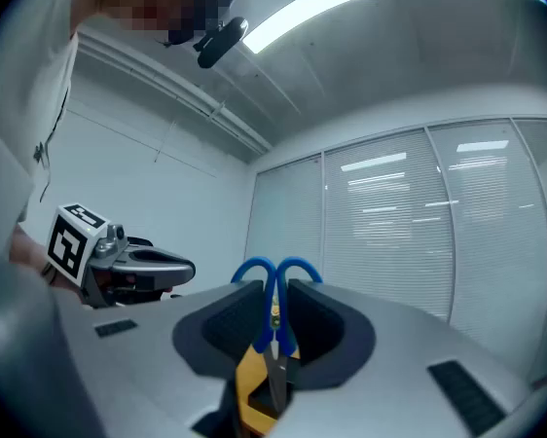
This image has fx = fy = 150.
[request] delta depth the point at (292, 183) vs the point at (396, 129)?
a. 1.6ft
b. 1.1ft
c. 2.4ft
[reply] c
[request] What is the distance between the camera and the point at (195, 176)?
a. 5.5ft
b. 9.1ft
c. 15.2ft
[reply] a
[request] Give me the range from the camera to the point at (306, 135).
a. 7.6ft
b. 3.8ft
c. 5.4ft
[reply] c
